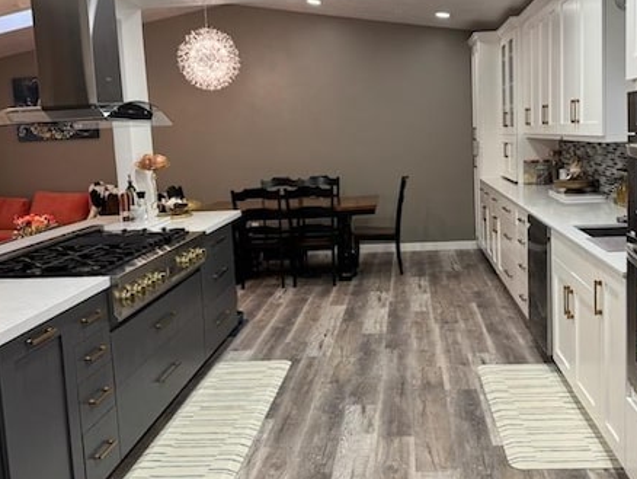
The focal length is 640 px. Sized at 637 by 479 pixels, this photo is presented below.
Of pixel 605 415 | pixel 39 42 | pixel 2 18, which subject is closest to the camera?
pixel 605 415

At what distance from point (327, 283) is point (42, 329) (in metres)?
4.08

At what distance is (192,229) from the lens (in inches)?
154

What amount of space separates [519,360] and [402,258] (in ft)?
10.7

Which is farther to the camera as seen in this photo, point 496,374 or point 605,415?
point 496,374

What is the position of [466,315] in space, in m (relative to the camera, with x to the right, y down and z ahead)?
(1.13, 0.58, 4.85)

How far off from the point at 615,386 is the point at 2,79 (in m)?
7.54

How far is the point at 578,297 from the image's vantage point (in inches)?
117

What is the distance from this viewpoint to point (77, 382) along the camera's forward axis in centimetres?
241

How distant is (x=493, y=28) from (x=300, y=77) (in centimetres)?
224

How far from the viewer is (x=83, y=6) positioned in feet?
10.5

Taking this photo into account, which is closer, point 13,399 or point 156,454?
point 13,399

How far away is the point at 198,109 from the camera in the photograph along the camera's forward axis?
745cm

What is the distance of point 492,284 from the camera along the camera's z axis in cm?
571

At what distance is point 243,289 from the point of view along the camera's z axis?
20.0 ft

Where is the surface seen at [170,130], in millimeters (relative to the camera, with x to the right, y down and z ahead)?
(-1737, -1293, 7555)

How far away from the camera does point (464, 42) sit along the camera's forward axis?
23.0 ft

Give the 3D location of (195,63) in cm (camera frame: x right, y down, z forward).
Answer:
(-112, -160, 577)

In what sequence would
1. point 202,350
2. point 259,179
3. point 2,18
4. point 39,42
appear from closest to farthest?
point 39,42
point 202,350
point 2,18
point 259,179

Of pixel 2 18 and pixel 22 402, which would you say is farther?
pixel 2 18

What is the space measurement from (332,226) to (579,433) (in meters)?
3.46

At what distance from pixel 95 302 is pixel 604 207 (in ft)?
9.96

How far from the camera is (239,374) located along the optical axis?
3.90 meters
